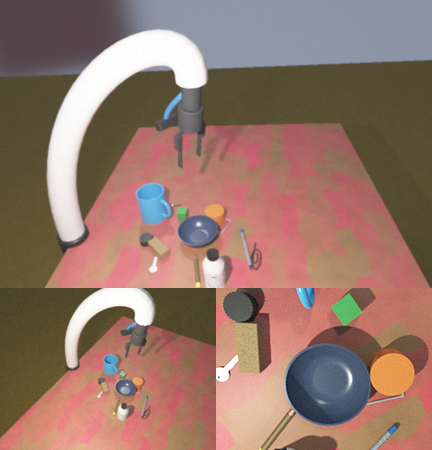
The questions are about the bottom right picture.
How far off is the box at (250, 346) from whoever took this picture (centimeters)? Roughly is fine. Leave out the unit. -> 32
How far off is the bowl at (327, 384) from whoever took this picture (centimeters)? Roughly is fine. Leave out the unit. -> 34
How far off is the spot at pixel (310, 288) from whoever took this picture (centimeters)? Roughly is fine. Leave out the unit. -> 28
